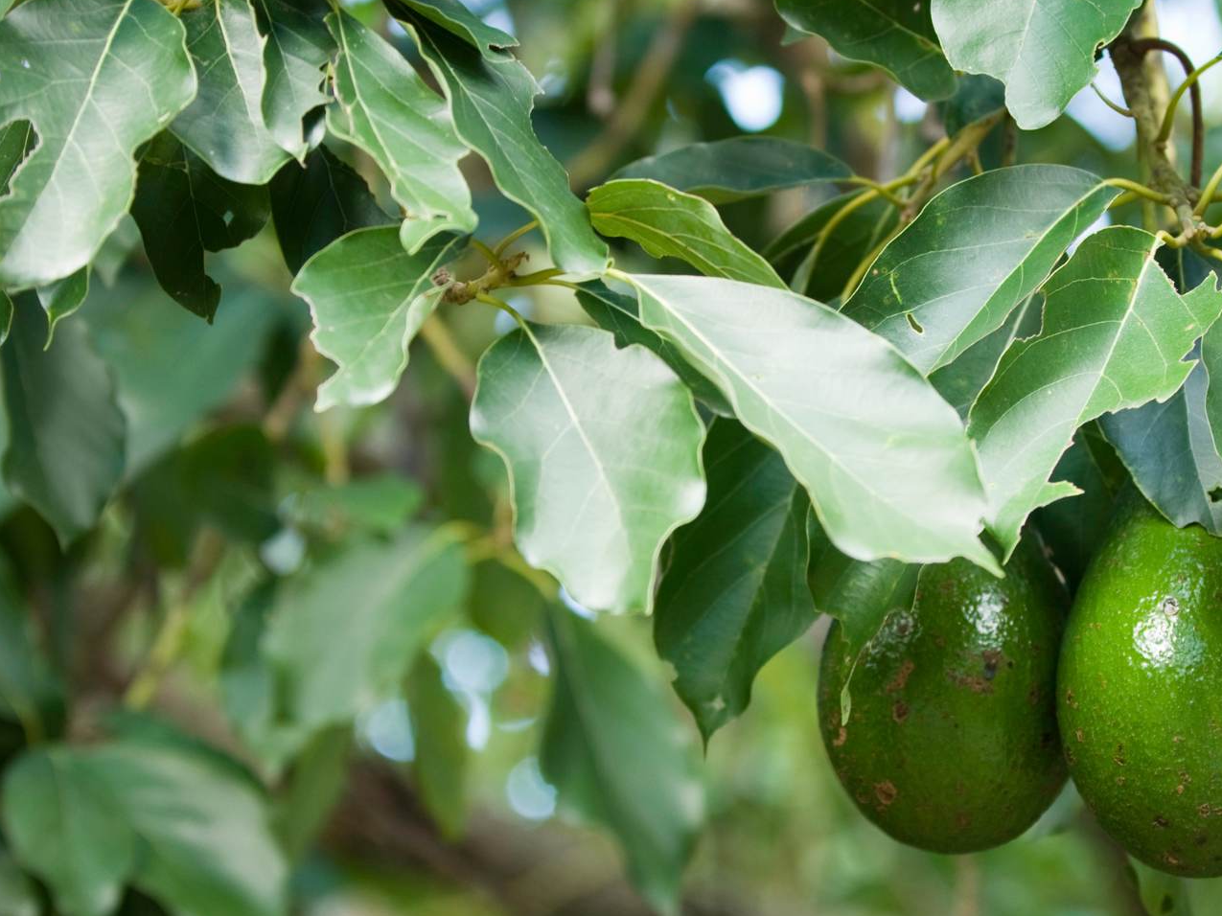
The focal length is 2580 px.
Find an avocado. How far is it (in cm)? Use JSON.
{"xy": [1192, 696], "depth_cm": 78.9}
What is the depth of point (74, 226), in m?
0.728
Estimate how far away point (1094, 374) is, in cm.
76.4
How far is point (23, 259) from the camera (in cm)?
72.2
